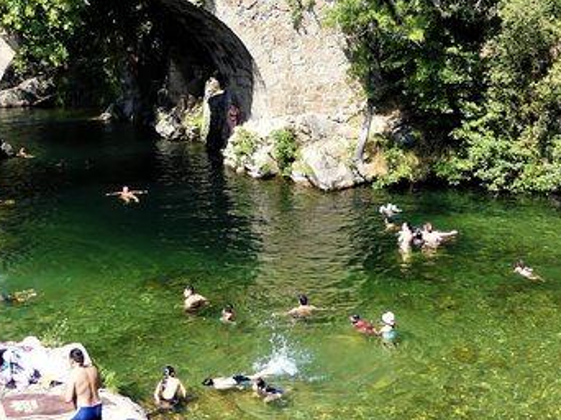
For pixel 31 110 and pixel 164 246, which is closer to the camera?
pixel 164 246

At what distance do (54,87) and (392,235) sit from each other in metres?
32.4

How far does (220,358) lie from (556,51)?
623 inches

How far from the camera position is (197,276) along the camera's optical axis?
21.4 metres

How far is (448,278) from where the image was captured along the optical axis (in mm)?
20842

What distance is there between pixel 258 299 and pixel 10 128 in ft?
88.9

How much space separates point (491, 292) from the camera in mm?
19828

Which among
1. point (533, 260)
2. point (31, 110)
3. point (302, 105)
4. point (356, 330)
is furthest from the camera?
point (31, 110)

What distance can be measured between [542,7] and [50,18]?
1478cm

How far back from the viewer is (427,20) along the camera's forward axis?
2741cm

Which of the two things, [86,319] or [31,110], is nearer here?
[86,319]

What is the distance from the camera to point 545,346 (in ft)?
55.8

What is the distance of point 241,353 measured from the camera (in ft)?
56.0

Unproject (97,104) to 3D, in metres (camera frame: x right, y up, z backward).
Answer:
(-10.36, 6.02, -49.54)

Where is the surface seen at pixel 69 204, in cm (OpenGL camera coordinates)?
(-666, 20, -2789)

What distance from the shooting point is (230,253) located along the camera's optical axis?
23092mm

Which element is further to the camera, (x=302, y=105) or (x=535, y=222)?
(x=302, y=105)

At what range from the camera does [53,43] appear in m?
26.7

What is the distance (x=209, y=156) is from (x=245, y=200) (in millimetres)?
7094

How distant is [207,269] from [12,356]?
728 centimetres

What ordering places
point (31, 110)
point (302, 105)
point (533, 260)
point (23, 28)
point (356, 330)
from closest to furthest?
point (356, 330), point (533, 260), point (23, 28), point (302, 105), point (31, 110)

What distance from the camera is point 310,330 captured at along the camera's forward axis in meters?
18.2

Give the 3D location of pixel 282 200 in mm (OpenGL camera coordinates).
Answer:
(83, 306, -28078)
